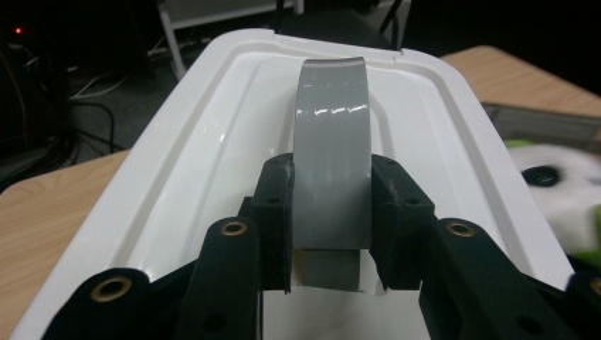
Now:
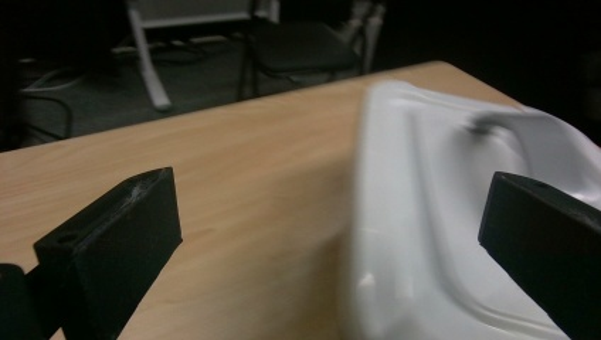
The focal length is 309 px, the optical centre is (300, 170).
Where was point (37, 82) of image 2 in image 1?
[83, 89]
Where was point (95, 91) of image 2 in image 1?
[134, 94]
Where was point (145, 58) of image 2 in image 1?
[177, 59]
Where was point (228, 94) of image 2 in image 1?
hidden
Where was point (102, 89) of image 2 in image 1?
[140, 92]
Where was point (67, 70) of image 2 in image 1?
[107, 75]
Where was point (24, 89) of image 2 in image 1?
[73, 97]
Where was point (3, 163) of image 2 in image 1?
[63, 178]
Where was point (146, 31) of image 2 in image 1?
[176, 32]
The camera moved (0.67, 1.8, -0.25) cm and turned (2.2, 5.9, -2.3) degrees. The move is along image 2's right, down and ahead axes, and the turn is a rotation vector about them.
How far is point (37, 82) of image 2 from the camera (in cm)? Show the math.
Match in image 1: (83, 89)
Lens distortion: small
Without the rotation = (83, 89) rotated by (-2.2, -5.9, 2.3) degrees = (38, 86)
Disparity in y = 86 - 82 = 4 px, too small to triangulate
Estimated depth: about 153.6 cm
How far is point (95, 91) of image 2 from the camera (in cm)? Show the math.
Match in image 1: (134, 94)
Lens distortion: small
Without the rotation = (134, 94) rotated by (-2.2, -5.9, 2.3) degrees = (96, 94)
Disparity in y = 94 - 91 = 3 px, too small to triangulate
Estimated depth: about 153.3 cm
